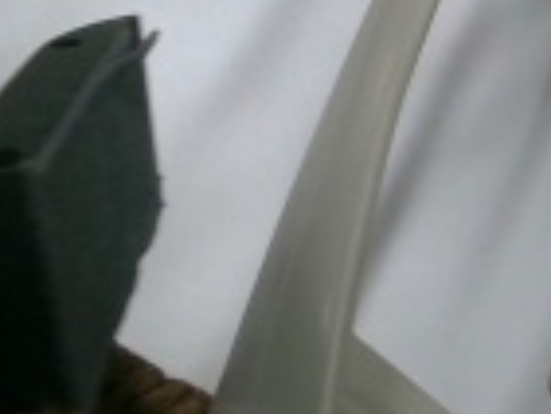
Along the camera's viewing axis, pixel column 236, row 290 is 24.8 centimeters out.
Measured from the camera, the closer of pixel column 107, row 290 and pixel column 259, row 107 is pixel column 107, row 290.
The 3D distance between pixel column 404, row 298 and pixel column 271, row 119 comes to 6.9 centimeters.
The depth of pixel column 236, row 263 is 25.0 centimeters.
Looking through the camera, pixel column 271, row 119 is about 26.6 centimeters away.
